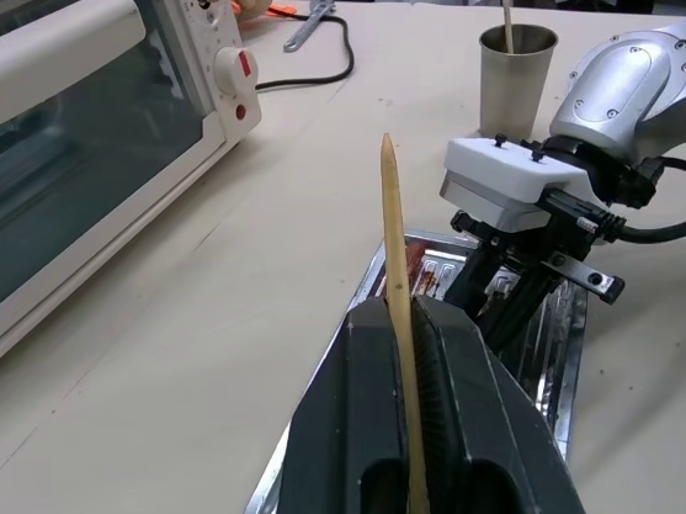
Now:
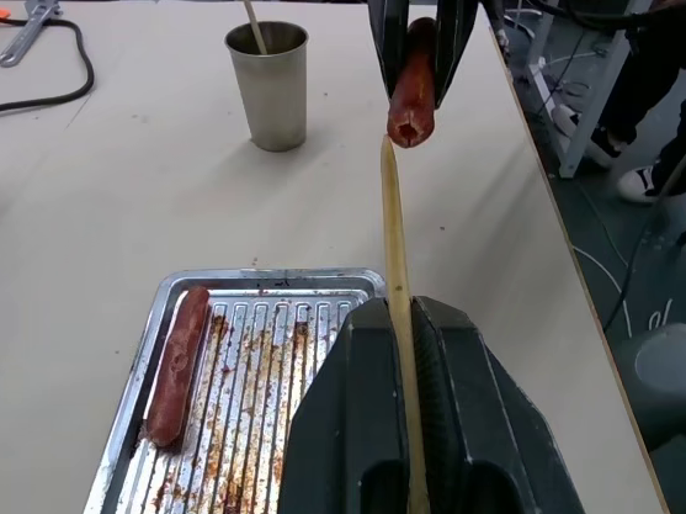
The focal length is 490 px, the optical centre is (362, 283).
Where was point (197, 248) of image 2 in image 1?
[419, 213]
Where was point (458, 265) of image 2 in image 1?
[668, 274]
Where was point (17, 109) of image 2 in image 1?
[293, 84]
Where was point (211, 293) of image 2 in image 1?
[425, 252]
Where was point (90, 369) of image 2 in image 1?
[323, 288]
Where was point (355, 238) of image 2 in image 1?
hidden
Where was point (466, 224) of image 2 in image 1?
[685, 238]
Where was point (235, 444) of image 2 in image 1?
hidden
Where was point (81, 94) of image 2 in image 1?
[342, 77]
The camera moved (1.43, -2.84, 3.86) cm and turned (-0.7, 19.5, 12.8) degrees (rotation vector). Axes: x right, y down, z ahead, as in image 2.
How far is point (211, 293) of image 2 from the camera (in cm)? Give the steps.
In image 1: (425, 252)
Lens distortion: small
Without the rotation = (425, 252) rotated by (0.7, -19.5, -12.8) degrees = (248, 251)
Parallax in y = 251 - 293 = -42 px
Pixels from centre = 251 - 283 = -32 px
Depth = (focal length · move down - pixels from centre · move ahead) / parallax = (490 · (-2.84) - (-32) · 3.86) / (-42) = (-1391.6 - (-123.52)) / (-42) = -1268.08 / (-42) = 30.2 cm
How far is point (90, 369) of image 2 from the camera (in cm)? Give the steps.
In image 1: (323, 288)
Lens distortion: small
Without the rotation = (323, 288) rotated by (0.7, -19.5, -12.8) degrees = (147, 311)
Parallax in y = 311 - 369 = -58 px
Pixels from centre = 311 - 283 = 28 px
Depth = (focal length · move down - pixels from centre · move ahead) / parallax = (490 · (-2.84) - 28 · 3.86) / (-58) = (-1391.6 - 108.08) / (-58) = -1499.68 / (-58) = 25.9 cm
